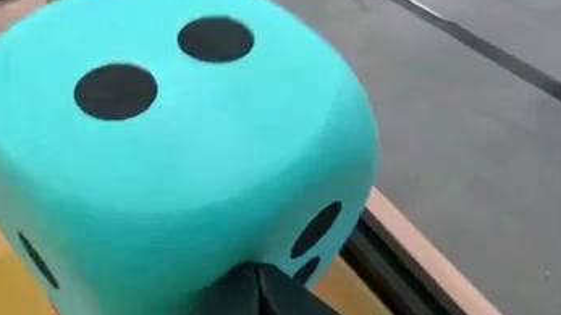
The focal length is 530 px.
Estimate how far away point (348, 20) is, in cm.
205.2
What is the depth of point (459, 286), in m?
0.24
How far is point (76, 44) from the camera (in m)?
0.13
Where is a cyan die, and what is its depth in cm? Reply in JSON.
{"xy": [164, 118], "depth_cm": 11.2}
